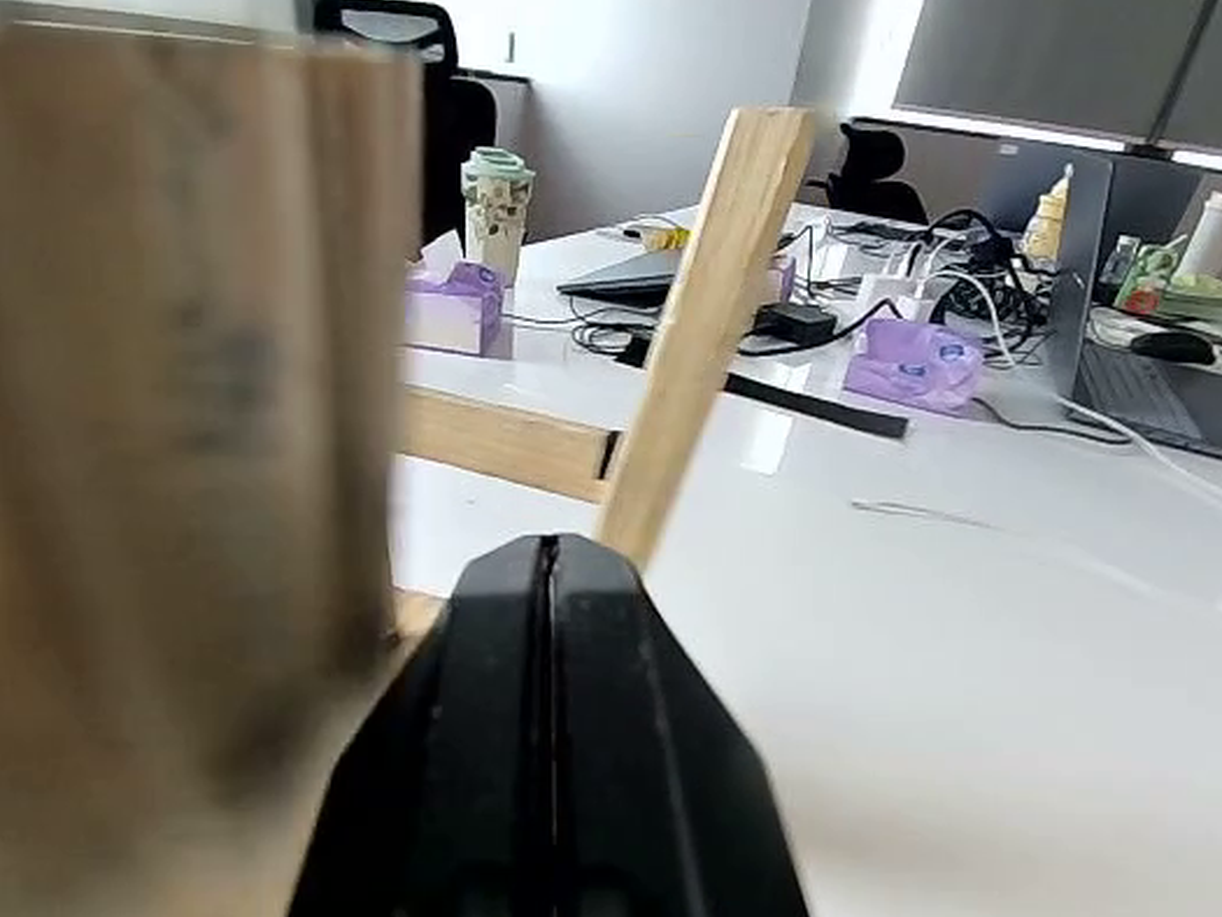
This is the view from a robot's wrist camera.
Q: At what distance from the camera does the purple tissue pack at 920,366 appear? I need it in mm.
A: About 714 mm
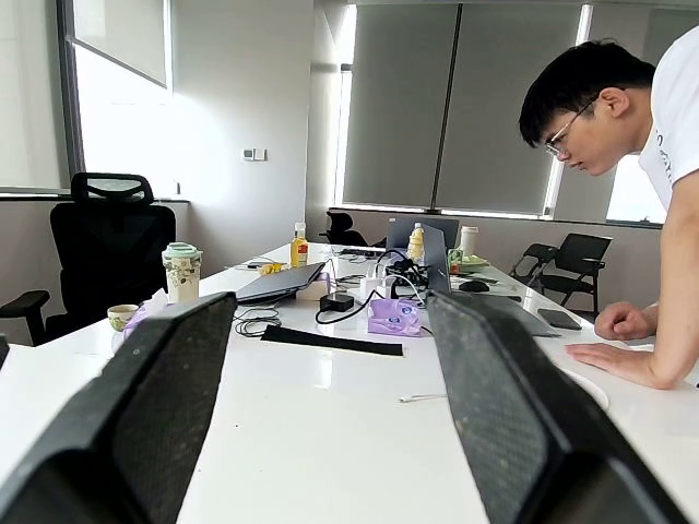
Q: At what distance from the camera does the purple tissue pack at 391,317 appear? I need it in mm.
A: About 746 mm
